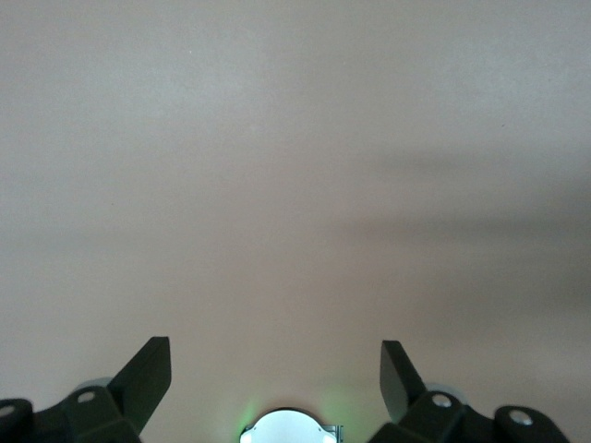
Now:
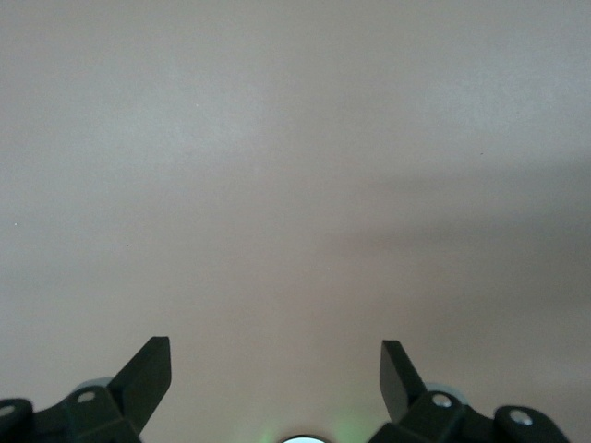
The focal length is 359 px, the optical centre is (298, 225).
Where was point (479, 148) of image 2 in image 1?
[501, 119]
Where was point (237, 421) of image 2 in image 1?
[222, 389]
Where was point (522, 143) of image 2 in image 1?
[550, 116]
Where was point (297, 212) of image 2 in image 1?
[295, 178]
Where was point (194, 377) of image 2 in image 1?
[179, 344]
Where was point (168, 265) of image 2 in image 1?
[155, 227]
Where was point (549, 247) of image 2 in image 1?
[566, 234]
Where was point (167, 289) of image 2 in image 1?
[153, 252]
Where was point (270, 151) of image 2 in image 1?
[268, 109]
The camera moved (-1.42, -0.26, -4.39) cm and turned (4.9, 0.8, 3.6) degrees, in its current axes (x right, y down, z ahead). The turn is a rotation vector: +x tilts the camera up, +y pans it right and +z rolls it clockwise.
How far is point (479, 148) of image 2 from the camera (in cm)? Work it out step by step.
Same point in image 1: (501, 119)
Lens distortion: small
Without the rotation = (501, 119) rotated by (-4.9, -0.8, -3.6) degrees = (484, 140)
Parallax in y = 140 − 148 = -8 px, too small to triangulate
Depth ≈ 57.5 cm
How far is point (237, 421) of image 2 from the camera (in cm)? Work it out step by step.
Same point in image 1: (222, 389)
Lens distortion: small
Without the rotation = (222, 389) rotated by (-4.9, -0.8, -3.6) degrees = (225, 433)
Parallax in x = 225 − 237 = -12 px
Pixels from centre = 225 − 298 = -73 px
Depth = (focal length × move right − pixels from centre × move ahead) / parallax = (359 × (-1.42) − (-73) × (-4.39)) / (-12) = (-509.78 − 320.47) / (-12) = -830.25 / (-12) = 69.2 cm
